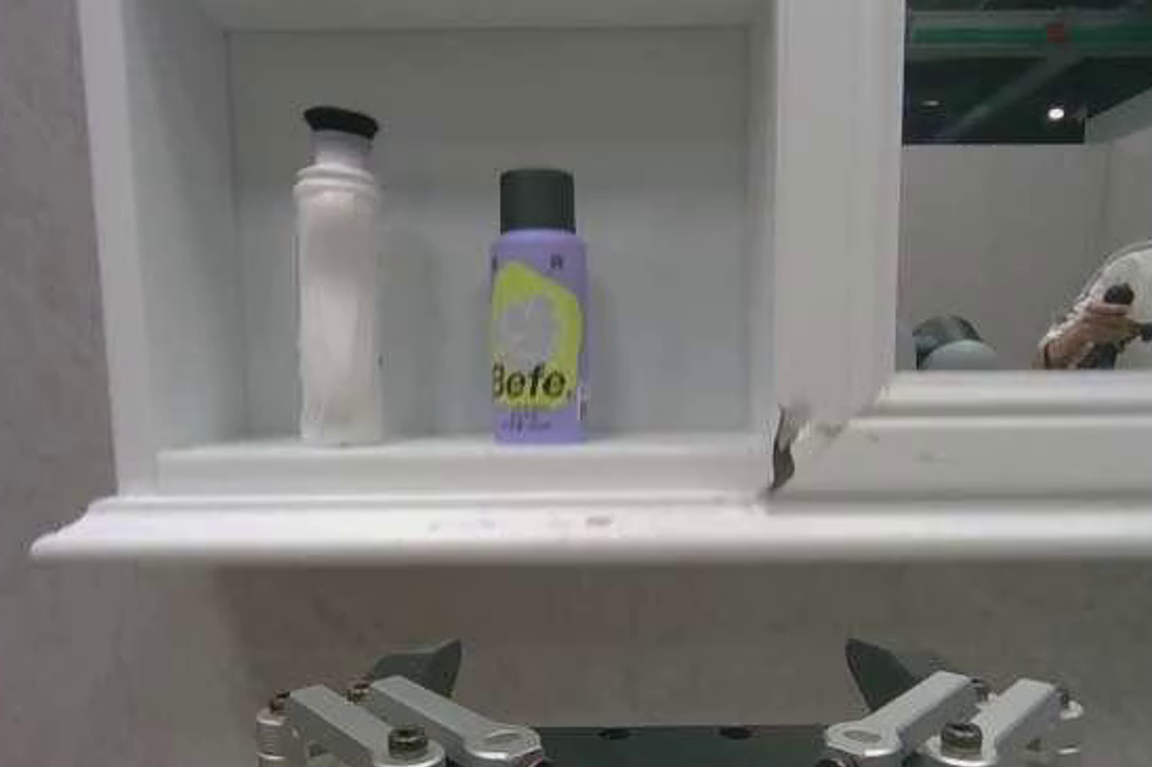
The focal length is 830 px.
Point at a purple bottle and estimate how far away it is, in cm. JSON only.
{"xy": [541, 305], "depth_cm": 36.5}
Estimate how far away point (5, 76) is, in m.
0.430
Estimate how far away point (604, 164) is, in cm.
42.7
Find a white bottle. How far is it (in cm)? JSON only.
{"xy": [337, 276], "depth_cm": 36.0}
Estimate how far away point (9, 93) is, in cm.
43.1
